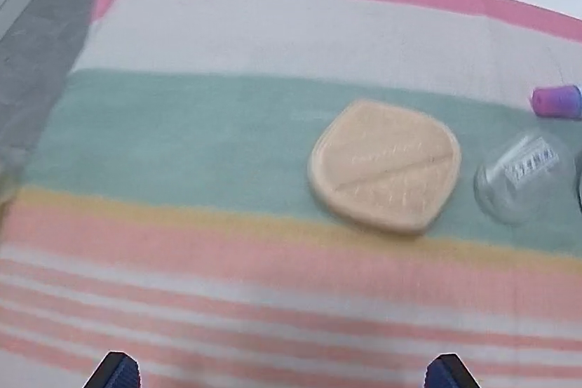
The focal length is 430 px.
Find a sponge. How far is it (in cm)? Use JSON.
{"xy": [386, 165], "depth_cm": 18.0}
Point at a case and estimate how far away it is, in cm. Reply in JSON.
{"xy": [522, 175], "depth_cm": 17.8}
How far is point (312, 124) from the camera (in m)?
0.21
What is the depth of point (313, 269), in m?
0.18
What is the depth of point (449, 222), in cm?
18.5
